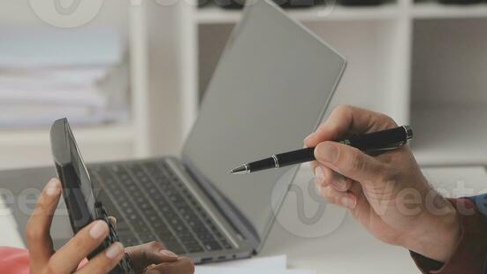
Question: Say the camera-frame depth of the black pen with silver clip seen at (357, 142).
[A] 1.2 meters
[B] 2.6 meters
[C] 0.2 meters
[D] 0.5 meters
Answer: A

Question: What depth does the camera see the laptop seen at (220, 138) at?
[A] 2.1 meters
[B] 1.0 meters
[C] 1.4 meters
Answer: C

